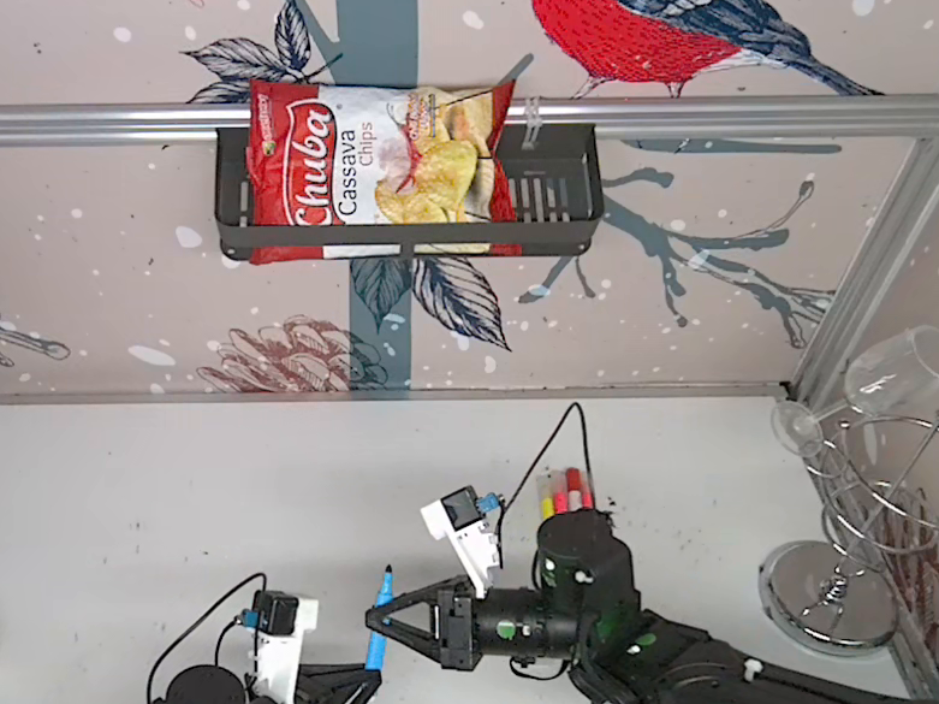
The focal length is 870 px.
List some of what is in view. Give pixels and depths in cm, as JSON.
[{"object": "red cassava chips bag", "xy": [334, 171], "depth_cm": 89.9}, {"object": "clear wine glass", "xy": [927, 355], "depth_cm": 82.4}, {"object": "chrome glass holder stand", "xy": [909, 486], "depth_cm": 103.4}]
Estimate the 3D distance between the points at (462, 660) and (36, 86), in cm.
73.4
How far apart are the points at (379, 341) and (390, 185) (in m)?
0.338
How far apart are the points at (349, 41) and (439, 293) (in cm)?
34.8
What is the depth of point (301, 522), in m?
1.100
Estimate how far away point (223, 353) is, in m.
1.229
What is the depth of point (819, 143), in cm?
100.0
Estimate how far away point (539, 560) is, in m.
0.668
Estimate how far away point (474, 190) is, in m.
0.896
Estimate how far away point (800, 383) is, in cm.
125.2
